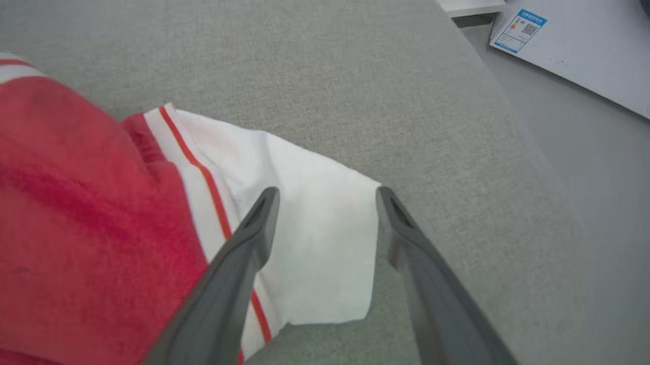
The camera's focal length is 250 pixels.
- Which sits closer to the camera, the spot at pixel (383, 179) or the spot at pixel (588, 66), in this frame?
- the spot at pixel (383, 179)
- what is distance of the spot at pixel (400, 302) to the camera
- 141 millimetres
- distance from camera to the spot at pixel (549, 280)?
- 152 millimetres
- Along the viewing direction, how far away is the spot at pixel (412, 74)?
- 197 millimetres
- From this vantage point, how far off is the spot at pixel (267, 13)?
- 206 millimetres
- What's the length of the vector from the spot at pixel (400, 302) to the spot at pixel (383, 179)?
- 74 millimetres
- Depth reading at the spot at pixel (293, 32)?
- 200 millimetres
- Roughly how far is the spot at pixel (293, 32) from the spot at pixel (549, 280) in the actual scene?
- 255 millimetres
